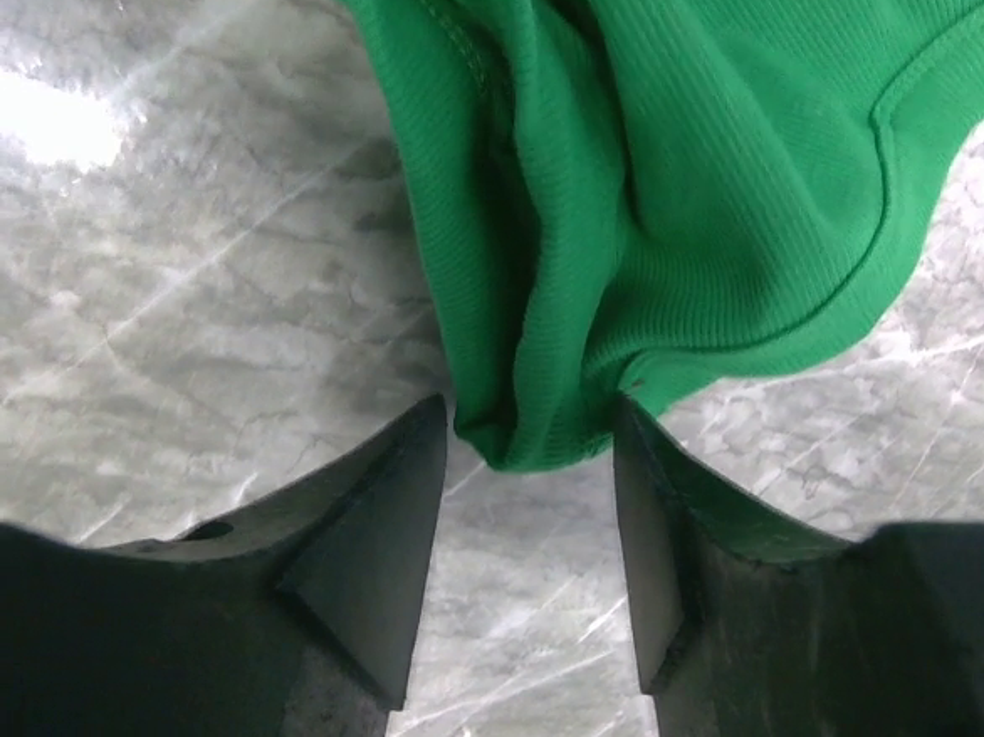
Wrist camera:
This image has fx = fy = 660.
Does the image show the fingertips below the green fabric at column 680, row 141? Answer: Yes.
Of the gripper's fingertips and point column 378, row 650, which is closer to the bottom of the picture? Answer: Point column 378, row 650.
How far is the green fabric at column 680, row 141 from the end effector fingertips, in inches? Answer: Roughly 2.7 in.
